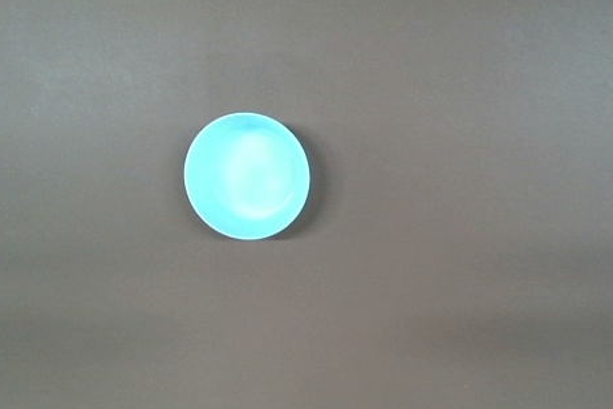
How far away from the viewer does the light blue bowl sit? Give it in cm.
53 centimeters.
Does the width of the light blue bowl exceed 23 centimeters? Answer yes or no.
No.
